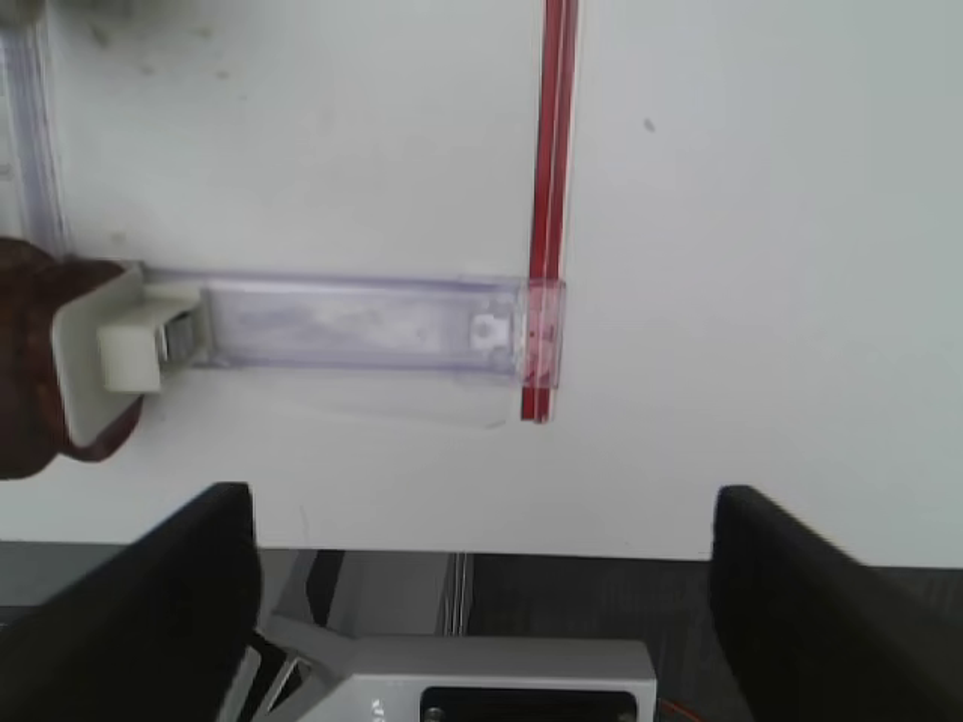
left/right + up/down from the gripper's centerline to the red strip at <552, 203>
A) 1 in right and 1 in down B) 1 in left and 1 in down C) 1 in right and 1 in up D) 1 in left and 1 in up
C
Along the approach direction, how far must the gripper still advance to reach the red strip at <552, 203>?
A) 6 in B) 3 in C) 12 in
A
